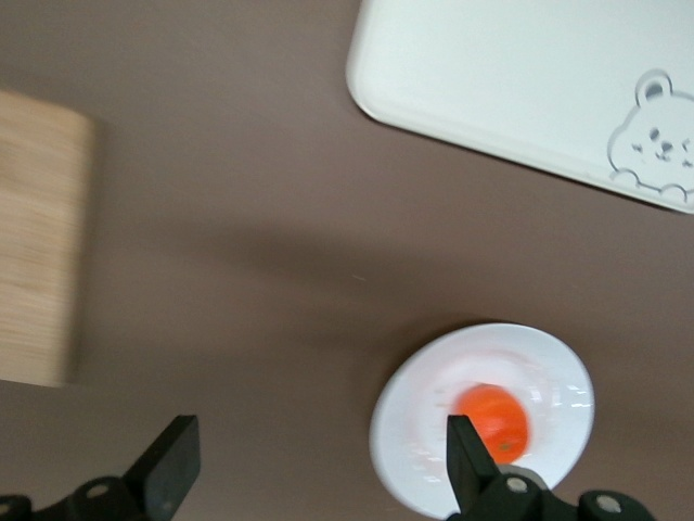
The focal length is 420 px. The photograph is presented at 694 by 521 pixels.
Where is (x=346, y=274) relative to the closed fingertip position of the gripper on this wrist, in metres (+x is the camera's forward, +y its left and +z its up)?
(0.230, -0.007, 0.054)

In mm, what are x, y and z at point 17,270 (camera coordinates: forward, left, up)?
(348, 278, -5)

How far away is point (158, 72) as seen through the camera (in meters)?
0.335

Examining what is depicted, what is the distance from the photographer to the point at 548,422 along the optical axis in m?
0.448

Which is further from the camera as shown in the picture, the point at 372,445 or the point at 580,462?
the point at 580,462

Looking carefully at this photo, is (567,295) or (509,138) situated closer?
(509,138)

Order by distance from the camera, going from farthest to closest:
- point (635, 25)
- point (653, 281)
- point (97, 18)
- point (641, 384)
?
point (641, 384), point (653, 281), point (635, 25), point (97, 18)

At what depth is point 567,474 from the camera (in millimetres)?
485

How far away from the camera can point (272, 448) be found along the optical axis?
0.431 meters

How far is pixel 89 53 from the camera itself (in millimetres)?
326

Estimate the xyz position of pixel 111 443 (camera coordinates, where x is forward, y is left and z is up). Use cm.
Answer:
(40.7, 23.4, -17.4)

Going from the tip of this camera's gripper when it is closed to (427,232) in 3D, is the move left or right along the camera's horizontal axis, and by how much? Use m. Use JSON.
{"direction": "right", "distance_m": 0.083}

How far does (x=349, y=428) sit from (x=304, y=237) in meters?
0.207

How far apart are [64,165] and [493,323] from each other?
39.7 cm

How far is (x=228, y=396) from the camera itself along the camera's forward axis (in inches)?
16.16

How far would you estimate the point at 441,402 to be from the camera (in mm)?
439

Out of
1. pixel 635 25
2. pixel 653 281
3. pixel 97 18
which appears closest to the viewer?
pixel 97 18

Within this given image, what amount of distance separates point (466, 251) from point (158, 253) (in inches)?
11.13

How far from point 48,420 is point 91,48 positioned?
0.334 m

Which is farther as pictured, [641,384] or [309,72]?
[641,384]

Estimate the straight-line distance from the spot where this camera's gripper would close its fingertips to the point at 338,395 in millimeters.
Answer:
270

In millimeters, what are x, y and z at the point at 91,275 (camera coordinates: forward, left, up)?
(366, 227, -9)

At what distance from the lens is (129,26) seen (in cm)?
32.5

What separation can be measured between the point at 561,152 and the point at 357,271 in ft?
0.715

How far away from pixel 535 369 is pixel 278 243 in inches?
11.45

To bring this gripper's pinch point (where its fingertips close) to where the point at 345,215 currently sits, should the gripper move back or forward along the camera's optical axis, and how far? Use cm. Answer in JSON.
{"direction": "forward", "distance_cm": 21.7}

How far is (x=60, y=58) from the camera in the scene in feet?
1.064
